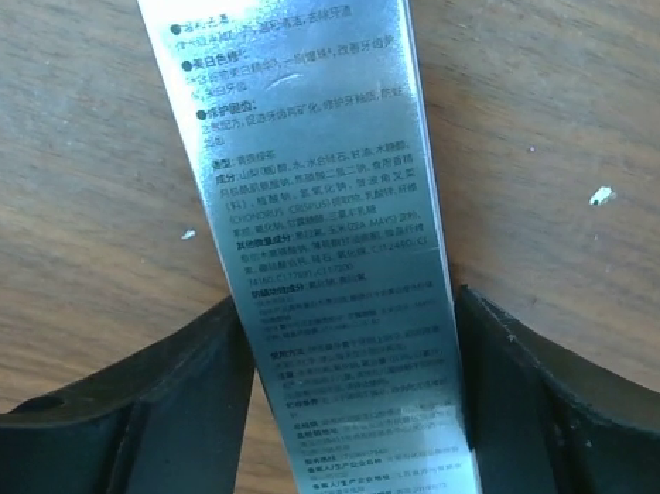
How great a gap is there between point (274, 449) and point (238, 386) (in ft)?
0.221

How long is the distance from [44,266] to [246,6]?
0.335ft

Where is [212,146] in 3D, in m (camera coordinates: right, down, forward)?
(-0.021, -0.018, 0.099)

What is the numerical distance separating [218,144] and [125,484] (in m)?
0.056

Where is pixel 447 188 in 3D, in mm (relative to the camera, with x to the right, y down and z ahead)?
(30, -15, 140)

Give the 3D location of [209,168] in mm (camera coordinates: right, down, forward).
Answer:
(-22, -14, 101)

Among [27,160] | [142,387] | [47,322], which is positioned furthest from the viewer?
[47,322]

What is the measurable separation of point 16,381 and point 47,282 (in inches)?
1.52

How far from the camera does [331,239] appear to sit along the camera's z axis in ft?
0.349

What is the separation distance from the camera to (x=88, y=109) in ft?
0.444

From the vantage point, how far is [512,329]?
0.348 ft

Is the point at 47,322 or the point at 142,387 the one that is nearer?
the point at 142,387

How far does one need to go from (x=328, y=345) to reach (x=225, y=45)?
6.1 centimetres

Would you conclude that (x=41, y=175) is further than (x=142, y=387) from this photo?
Yes

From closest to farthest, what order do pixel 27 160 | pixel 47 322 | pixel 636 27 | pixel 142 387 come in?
1. pixel 142 387
2. pixel 636 27
3. pixel 27 160
4. pixel 47 322

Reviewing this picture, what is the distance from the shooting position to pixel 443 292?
0.110 metres

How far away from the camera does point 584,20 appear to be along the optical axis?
121mm

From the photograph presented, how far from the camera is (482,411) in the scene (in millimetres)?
112

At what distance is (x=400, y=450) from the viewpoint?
127 mm

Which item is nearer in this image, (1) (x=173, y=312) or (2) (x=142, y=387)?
(2) (x=142, y=387)

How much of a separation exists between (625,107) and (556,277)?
0.048 m

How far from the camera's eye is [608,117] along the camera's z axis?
0.131 m

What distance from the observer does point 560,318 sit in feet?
0.512
